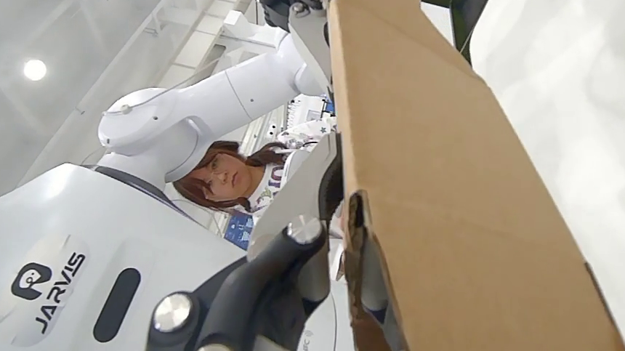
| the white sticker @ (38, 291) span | 99 mm |
